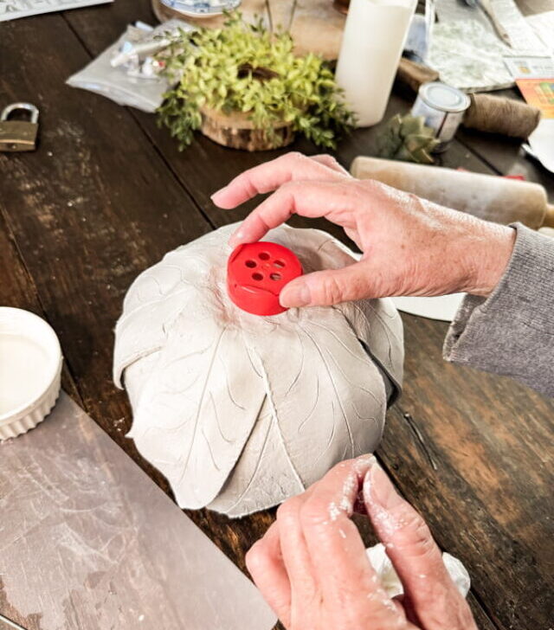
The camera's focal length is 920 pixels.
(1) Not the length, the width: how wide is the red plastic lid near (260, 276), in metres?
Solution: 0.046m
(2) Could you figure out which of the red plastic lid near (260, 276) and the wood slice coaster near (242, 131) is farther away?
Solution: The wood slice coaster
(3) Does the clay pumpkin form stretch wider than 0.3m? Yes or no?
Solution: No
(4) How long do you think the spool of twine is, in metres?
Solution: 0.070m
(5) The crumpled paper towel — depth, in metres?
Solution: 0.556m
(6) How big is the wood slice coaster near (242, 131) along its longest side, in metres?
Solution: 0.082m
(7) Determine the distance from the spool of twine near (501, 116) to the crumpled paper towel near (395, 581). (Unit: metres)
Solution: 0.502m
